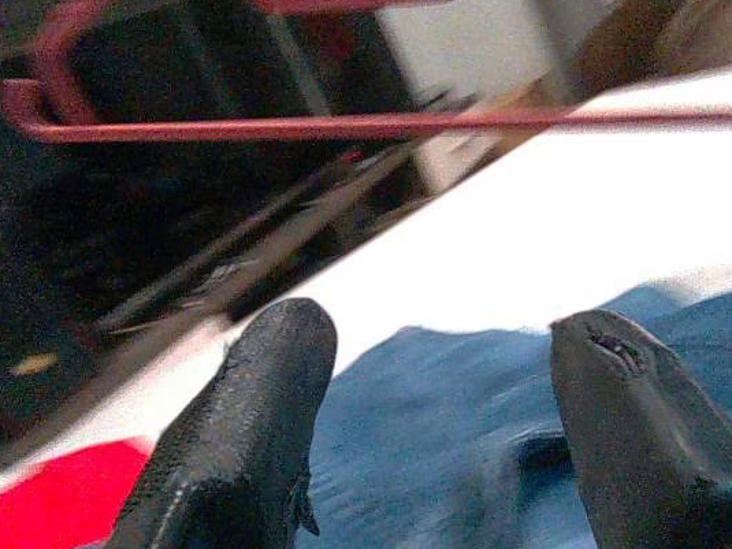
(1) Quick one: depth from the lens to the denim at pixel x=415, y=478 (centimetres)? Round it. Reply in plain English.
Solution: The range from the camera to the denim at pixel x=415, y=478 is 20 cm.
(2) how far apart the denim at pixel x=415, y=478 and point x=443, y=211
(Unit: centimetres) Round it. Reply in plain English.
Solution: The straight-line distance between the denim at pixel x=415, y=478 and point x=443, y=211 is 58 cm.
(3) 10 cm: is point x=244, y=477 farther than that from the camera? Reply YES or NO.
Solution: NO
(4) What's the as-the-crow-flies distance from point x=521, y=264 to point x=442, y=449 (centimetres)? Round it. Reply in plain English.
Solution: distance from point x=521, y=264 to point x=442, y=449 is roughly 30 cm
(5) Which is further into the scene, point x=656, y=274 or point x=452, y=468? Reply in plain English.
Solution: Ranking point x=656, y=274 and point x=452, y=468 by depth, the farther comes out as point x=656, y=274.
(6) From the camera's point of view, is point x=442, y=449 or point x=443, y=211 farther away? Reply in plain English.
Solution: Of point x=443, y=211 and point x=442, y=449, the more distant from the viewpoint is point x=443, y=211.
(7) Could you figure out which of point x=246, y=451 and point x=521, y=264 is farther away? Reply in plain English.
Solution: Ranking point x=246, y=451 and point x=521, y=264 by depth, the farther comes out as point x=521, y=264.
